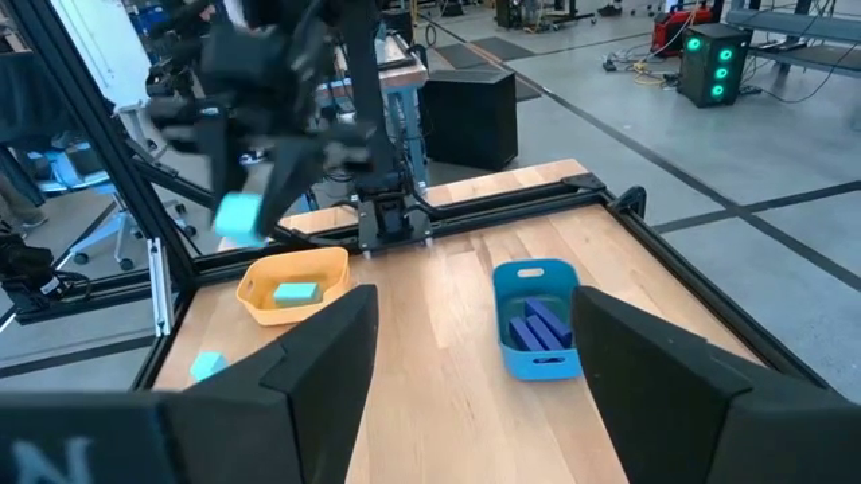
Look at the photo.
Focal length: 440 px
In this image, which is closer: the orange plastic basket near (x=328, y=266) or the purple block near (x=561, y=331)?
the purple block
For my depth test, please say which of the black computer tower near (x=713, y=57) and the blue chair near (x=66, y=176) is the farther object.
the black computer tower
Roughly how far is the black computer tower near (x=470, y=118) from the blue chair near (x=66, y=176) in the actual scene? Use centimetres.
216.3 centimeters
